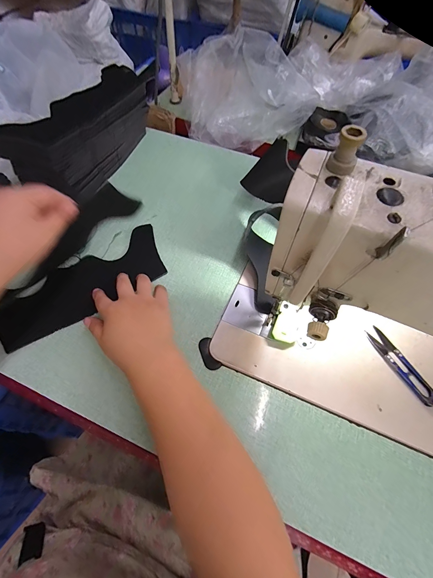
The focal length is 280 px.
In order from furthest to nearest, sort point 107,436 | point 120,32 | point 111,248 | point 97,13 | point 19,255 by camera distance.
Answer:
point 120,32 > point 97,13 > point 111,248 > point 107,436 > point 19,255

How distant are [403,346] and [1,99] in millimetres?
708

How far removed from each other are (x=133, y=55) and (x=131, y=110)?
1.727m

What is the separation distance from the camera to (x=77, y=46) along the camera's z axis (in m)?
1.022

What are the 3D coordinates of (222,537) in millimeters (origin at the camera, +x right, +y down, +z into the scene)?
(5, 180, 202)

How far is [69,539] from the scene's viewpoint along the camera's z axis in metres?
0.365

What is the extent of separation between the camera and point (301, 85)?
0.598 meters

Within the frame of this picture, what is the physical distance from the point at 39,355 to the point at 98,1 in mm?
1294

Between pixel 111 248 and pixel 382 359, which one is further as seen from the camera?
pixel 111 248

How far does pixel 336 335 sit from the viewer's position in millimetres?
368

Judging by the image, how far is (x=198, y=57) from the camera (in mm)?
625

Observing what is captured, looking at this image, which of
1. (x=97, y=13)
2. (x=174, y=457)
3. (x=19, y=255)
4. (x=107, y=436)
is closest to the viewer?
(x=174, y=457)

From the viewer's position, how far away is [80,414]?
0.320m

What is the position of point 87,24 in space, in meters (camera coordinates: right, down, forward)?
(-0.459, -0.941, 0.996)

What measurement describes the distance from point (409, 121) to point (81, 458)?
2.723ft

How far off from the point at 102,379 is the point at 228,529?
21.1 centimetres

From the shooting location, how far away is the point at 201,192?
1.648 feet

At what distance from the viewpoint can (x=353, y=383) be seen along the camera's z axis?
1.106 feet

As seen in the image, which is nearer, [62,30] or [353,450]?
[353,450]

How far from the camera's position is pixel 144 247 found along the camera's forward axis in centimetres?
43.5

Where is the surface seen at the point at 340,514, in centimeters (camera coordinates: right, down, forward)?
(12.3, 22.3, 27.7)

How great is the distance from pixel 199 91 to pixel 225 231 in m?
0.377
